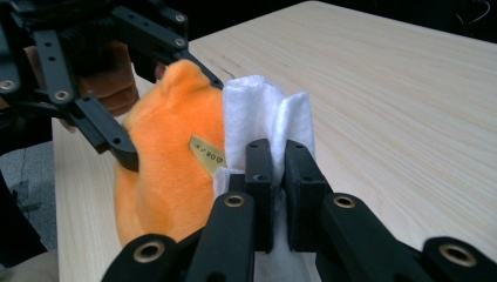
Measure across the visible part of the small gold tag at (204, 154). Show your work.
True size ≈ 1.0 cm
Endpoints: (198, 160), (214, 147)
Size in pixels = √((214 - 198)² + (160 - 147)²) = 21 px
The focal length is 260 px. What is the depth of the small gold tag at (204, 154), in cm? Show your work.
Distance = focal length × true size / size in pixels = 260 × 1.0 / 21 = 12.4 cm
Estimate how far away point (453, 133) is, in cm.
25.9
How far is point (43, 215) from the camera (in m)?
1.106
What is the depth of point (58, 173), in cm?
29.2
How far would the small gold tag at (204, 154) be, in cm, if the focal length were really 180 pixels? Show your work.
Distance = focal length × true size / size in pixels = 180 × 1.0 / 21 = 8.6 cm
